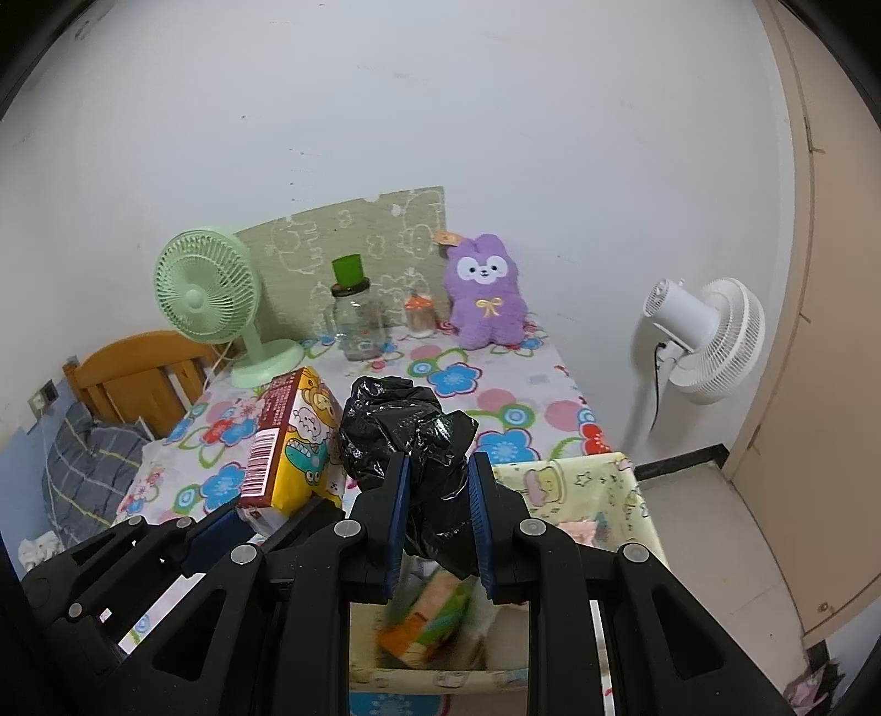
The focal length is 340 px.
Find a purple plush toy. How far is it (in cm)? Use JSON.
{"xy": [482, 272], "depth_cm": 57.6}
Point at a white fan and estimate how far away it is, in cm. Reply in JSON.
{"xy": [717, 326], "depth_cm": 50.6}
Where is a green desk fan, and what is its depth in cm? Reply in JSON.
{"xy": [206, 282], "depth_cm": 43.2}
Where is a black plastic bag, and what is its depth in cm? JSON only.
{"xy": [390, 416], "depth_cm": 13.3}
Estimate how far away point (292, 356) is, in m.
0.646
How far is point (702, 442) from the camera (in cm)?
99.3
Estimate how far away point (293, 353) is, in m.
0.652
